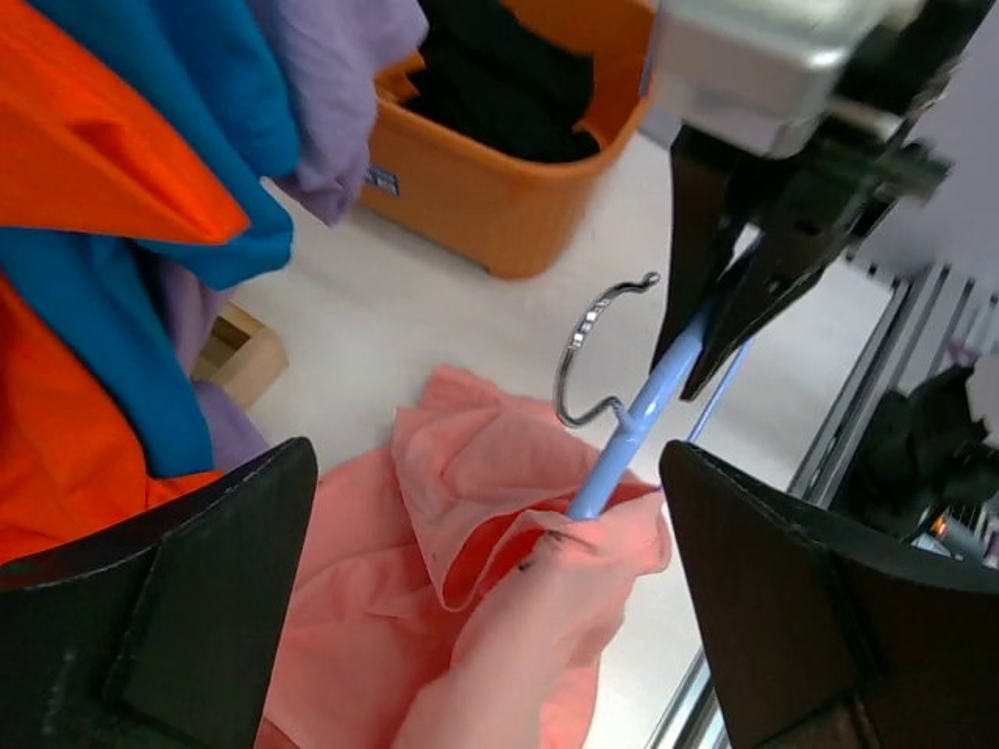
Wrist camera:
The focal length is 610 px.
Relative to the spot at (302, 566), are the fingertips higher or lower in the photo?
higher

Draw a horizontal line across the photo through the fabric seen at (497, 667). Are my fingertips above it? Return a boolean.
true

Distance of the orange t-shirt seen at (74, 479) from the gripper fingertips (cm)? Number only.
29.9

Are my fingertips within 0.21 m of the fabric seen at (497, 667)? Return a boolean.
true

